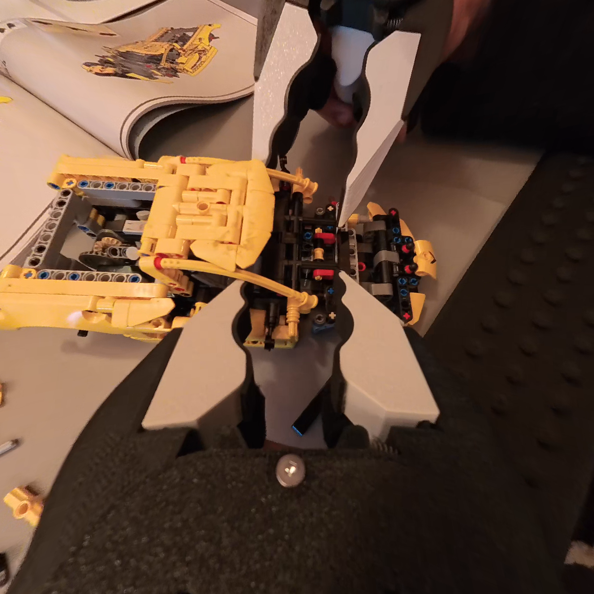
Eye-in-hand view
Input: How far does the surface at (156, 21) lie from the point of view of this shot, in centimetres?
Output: 29.6 cm
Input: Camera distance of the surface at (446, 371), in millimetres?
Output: 76 mm
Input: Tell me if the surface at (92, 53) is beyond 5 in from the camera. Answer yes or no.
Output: Yes
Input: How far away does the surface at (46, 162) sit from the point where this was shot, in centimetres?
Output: 18.4 cm
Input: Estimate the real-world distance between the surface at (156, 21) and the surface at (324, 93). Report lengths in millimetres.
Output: 291 mm
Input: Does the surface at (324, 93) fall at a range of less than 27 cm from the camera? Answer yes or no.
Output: Yes
